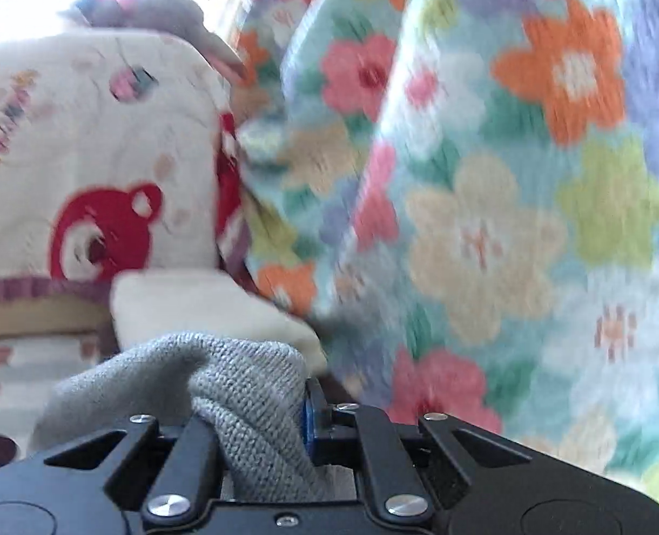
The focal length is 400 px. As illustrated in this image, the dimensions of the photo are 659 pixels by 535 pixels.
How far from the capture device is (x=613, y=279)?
0.947ft

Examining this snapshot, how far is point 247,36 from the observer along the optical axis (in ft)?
2.82

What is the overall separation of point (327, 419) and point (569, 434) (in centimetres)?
29.6

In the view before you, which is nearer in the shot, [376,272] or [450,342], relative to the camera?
[450,342]

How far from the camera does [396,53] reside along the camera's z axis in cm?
57.4

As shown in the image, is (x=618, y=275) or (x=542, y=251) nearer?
(x=618, y=275)

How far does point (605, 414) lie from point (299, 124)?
60.5cm

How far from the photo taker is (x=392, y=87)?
1.408 ft

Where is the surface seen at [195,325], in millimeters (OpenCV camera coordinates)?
(-122, 52, 349)

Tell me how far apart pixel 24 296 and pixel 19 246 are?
9.3 centimetres

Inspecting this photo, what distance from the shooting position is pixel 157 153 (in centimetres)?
63.3

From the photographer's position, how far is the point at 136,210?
0.64 m

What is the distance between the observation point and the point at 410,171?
1.271 ft

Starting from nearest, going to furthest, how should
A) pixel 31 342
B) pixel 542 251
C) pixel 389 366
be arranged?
pixel 542 251, pixel 389 366, pixel 31 342

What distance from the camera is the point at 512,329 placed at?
0.35 meters

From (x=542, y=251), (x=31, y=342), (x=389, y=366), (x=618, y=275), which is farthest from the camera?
(x=31, y=342)

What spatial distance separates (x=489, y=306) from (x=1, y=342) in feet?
2.55

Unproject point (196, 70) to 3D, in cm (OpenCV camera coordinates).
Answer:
(-23.3, -36.7, 64.1)

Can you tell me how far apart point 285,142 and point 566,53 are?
1.621 feet

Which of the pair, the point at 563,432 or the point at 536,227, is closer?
the point at 563,432

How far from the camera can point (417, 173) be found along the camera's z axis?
382mm

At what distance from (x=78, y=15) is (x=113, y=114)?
0.31 meters

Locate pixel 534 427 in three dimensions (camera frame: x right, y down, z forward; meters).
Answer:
(0.192, 0.141, 0.311)
